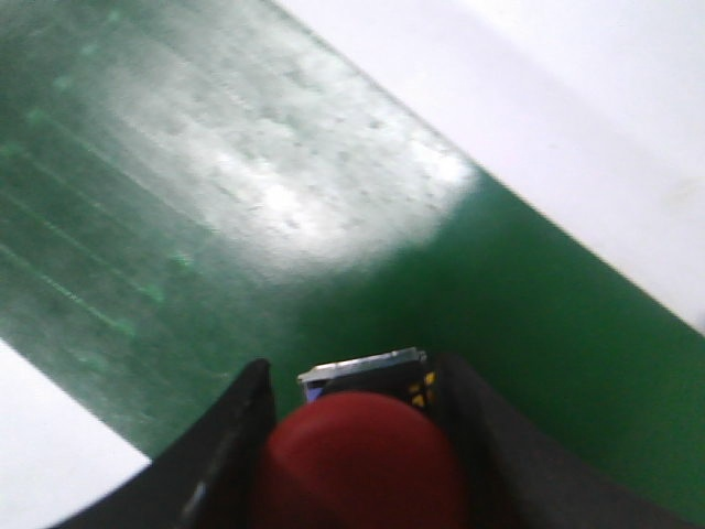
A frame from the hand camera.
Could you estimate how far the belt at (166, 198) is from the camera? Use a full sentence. The distance from the camera to the belt at (166, 198) is 0.188 metres.
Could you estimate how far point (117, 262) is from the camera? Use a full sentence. The distance from the camera to point (117, 262) is 0.188 metres.
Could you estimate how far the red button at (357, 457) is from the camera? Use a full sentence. The distance from the camera to the red button at (357, 457) is 0.089 metres.
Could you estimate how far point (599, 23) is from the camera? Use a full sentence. The distance from the camera to point (599, 23) is 0.259 metres.
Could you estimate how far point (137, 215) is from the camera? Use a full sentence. The distance from the camera to point (137, 215) is 0.189 metres.
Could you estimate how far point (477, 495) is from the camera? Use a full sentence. The distance from the camera to point (477, 495) is 0.087 metres.
